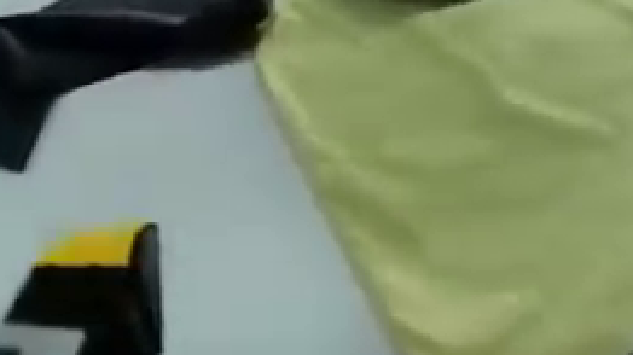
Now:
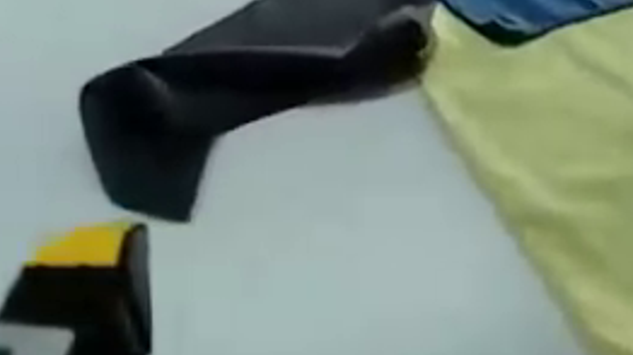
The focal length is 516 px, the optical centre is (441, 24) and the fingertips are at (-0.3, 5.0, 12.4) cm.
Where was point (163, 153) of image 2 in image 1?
[12, 108]
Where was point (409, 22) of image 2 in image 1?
out of view
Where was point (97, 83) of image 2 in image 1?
out of view
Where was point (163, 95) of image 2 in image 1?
[16, 52]
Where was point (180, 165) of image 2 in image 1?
[23, 119]
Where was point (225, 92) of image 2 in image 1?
[73, 54]
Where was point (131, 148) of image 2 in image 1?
out of view
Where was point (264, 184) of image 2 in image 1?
[97, 142]
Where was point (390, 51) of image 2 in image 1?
[226, 22]
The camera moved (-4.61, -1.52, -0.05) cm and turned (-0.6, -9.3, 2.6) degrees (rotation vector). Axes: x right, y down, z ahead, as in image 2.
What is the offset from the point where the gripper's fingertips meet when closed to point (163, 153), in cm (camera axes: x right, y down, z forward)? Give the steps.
In image 1: (12, 108)
Lens distortion: too large to triangulate
Estimated depth ≈ 23.0 cm
Right of the camera ≈ -14.2 cm
Down from the camera ≈ 6.6 cm
Offset = (right, down, depth) − fingertips = (-14.2, 6.6, 23.0) − (-0.3, 5.0, 12.4) = (-13.9, 1.6, 10.6) cm
Would closing now pinch that exact spot? no
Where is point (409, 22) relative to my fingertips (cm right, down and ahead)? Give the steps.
In image 1: out of view, so can't triangulate
Estimated depth ≈ 30.1 cm
Right of the camera = (x − centre x) × depth / focal length = (409 − 441) × 30.1 / 516 = -1.9 cm
Down from the camera = (y − centre y) × depth / focal length = (22 − 24) × 30.1 / 516 = -0.1 cm
Offset = (right, down, depth) − fingertips = (-1.9, -0.1, 30.1) − (-0.3, 5.0, 12.4) = (-1.6, -5.1, 17.7) cm
Would closing now pinch that exact spot? no
